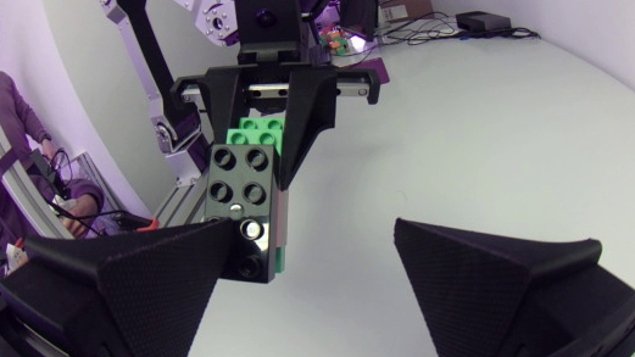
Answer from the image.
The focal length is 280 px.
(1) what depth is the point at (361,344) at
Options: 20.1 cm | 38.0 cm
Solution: 20.1 cm
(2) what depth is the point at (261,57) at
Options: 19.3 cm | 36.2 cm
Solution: 19.3 cm
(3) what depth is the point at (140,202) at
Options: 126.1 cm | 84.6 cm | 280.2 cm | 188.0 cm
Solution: 126.1 cm
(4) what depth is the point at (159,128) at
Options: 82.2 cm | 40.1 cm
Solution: 40.1 cm
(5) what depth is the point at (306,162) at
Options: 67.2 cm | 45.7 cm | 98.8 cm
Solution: 45.7 cm
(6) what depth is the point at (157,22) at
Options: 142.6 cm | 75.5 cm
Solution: 142.6 cm
